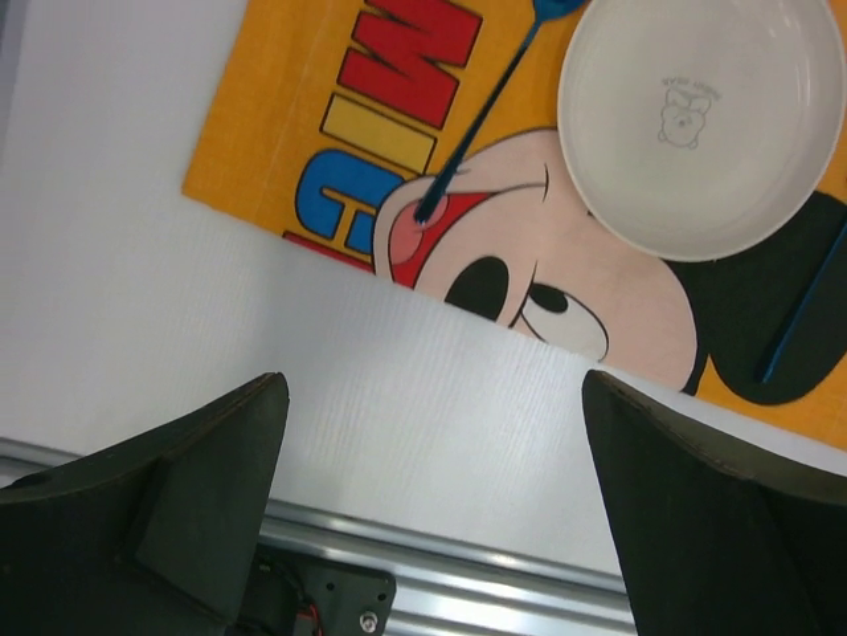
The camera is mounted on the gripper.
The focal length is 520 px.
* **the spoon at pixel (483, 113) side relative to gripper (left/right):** Right.
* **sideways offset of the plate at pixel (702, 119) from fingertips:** 18 centimetres to the right.
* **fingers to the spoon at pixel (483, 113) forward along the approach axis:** 24 centimetres.
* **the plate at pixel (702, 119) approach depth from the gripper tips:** 25 centimetres.
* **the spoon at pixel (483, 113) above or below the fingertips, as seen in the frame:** Above.
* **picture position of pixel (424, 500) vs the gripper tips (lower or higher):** Lower.
